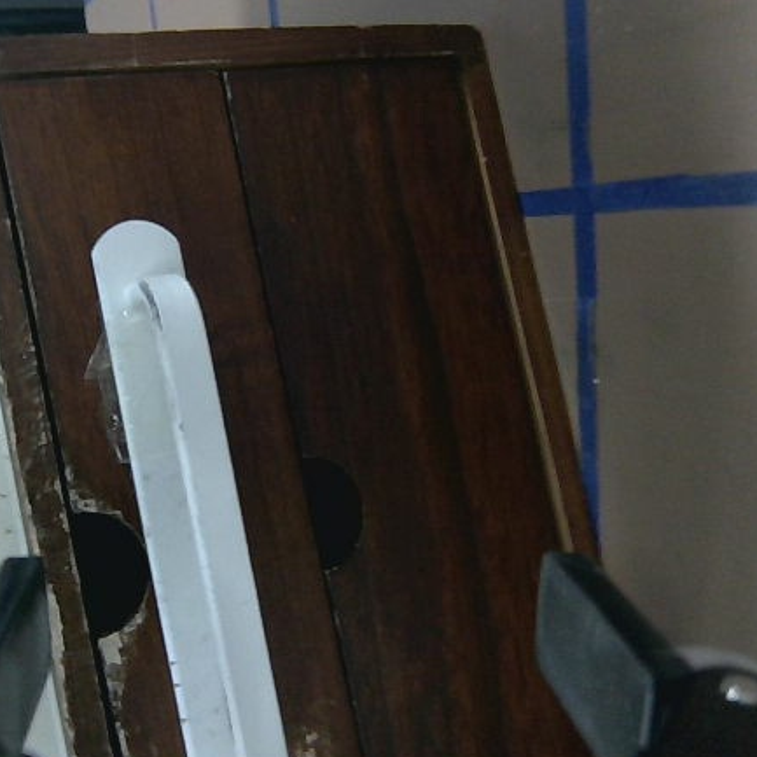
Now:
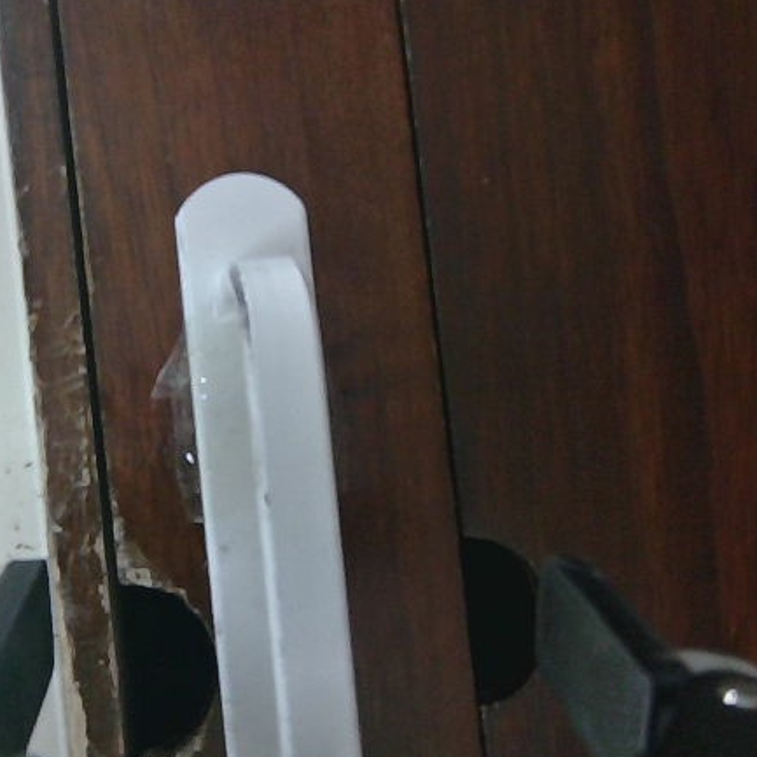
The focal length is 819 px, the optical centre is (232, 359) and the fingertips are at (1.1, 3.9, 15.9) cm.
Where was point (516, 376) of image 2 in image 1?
[325, 348]
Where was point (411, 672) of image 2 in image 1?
[278, 553]
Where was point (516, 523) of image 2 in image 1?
[334, 445]
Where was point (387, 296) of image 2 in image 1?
[237, 299]
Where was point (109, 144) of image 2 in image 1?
[39, 202]
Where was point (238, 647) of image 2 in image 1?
[163, 545]
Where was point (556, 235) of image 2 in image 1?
[341, 254]
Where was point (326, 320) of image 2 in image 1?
[204, 316]
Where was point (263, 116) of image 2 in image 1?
[144, 180]
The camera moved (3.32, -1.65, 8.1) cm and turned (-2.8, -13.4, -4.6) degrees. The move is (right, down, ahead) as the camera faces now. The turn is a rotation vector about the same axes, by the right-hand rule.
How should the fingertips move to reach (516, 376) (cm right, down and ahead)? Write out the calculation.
Same point in image 1: (325, 348)
Lens distortion: small
Corrected for the turn = (325, 348) rotated by (2.8, 13.4, 4.6) degrees = (531, 322)
Disparity in y = 322 − 376 = -54 px
Pixels from centre = 322 − 359 = -37 px
Depth = (focal length × move down − pixels from centre × move ahead) / disparity = (819 × (-1.65) − (-37) × 8.1) / (-54) = (-1351.35 − (-299.7)) / (-54) = -1051.65 / (-54) = 19.5 cm
Right of the camera = (x − centre x) × depth / focal length = (516 − 232) × 19.5 / 819 = 6.8 cm
Down from the camera = (y − centre y) × depth / focal length = (376 − 359) × 19.5 / 819 = 0.4 cm
From the fingertips = (right, down, depth) − fingertips = (6.8, 0.4, 19.5) − (1.1, 3.9, 15.9) = (5.7, -3.5, 3.6) cm
Between the fingers? no
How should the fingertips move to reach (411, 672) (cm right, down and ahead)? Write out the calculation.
Same point in image 1: (278, 553)
Lens distortion: small
Corrected for the turn = (278, 553) rotated by (2.8, 13.4, 4.6) degrees = (460, 529)
Disparity in y = 529 − 672 = -143 px
Pixels from centre = 529 − 359 = 170 px
Depth = (focal length × move down − pixels from centre × move ahead) / disparity = (819 × (-1.65) − 170 × 8.1) / (-143) = (-1351.35 − 1377) / (-143) = -2728.35 / (-143) = 19.1 cm
Right of the camera = (x − centre x) × depth / focal length = (411 − 232) × 19.1 / 819 = 4.2 cm
Down from the camera = (y − centre y) × depth / focal length = (672 − 359) × 19.1 / 819 = 7.3 cm
From the fingertips = (right, down, depth) − fingertips = (4.2, 7.3, 19.1) − (1.1, 3.9, 15.9) = (3.1, 3.4, 3.2) cm
Between the fingers? no
